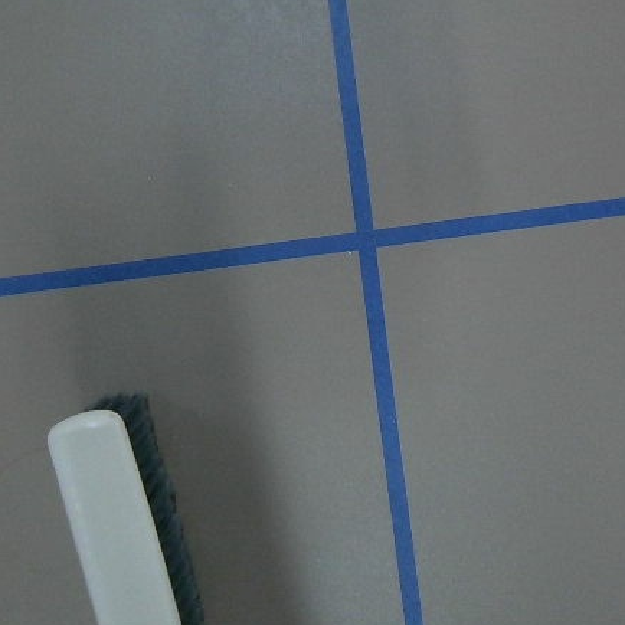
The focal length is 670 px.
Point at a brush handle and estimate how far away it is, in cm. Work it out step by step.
Pixel: (104, 496)
Opposite edges: (75, 544), (152, 522)
Apparent span = sqrt((152 - 75)^2 + (544 - 522)^2) = 80 px
True span ≈ 3.8 cm
Distance = focal length * true span / apparent span = 670 * 3.8 / 80 = 31.8 cm
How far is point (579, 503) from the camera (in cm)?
37.1
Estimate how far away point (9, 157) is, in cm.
37.2
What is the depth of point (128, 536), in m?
0.32
